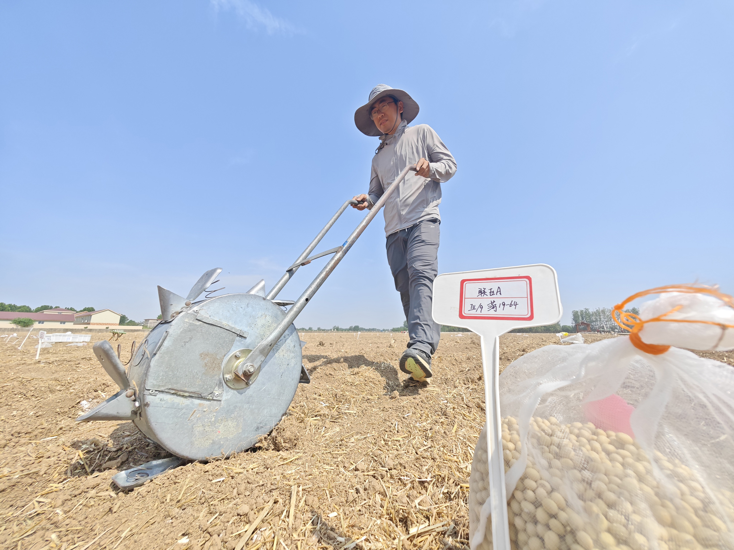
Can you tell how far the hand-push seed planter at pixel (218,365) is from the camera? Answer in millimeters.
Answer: Around 1268 millimeters
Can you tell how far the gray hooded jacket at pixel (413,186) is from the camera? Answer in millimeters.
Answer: Around 2155 millimeters
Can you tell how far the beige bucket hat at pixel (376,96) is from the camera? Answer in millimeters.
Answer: Around 2253 millimeters
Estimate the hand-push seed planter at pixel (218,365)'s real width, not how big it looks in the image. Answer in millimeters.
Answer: Around 584 millimeters
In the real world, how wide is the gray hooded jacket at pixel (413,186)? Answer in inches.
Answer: Around 17.1 inches
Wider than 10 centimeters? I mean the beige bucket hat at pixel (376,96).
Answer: Yes
